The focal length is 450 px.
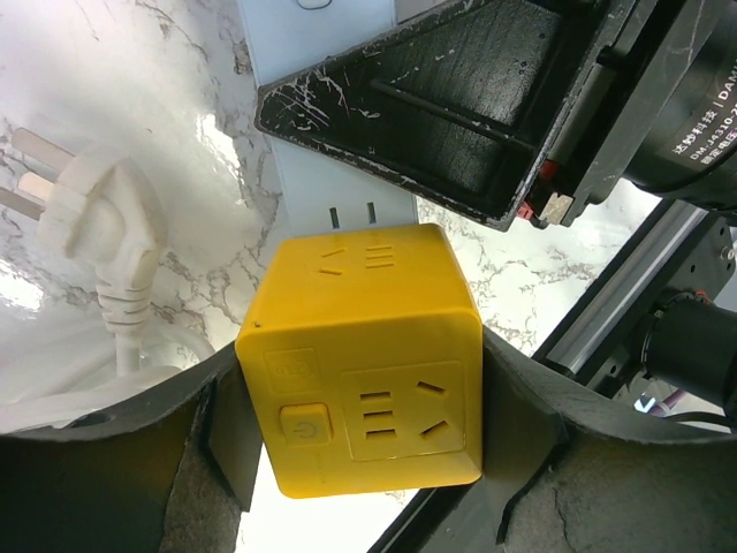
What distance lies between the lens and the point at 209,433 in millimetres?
89

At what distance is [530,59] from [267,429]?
11.8 cm

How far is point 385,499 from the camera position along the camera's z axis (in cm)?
25.3

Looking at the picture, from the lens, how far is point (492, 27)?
0.380 feet

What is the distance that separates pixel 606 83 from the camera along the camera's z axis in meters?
0.119

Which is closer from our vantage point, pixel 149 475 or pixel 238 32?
pixel 149 475

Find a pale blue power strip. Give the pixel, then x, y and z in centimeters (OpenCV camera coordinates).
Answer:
(325,187), at (-1.7, -3.1, 15.3)

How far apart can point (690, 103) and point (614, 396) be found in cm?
25.2

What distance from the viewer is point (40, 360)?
0.495 ft

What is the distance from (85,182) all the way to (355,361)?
84 millimetres

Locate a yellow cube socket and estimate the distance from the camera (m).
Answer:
(363,369), 0.109 m

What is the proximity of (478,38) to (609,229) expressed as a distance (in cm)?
21.1

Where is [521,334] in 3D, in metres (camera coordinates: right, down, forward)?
(0.088, 0.034, 0.272)

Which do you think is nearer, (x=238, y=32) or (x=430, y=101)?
(x=430, y=101)

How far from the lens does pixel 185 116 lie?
0.152 metres

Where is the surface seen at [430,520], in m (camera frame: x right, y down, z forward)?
(0.035, 0.153, 0.284)

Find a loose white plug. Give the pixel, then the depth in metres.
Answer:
[97, 230], 0.122 metres

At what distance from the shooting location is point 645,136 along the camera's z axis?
13.2cm

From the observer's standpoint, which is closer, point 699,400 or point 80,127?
point 80,127

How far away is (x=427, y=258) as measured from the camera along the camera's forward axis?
0.131m
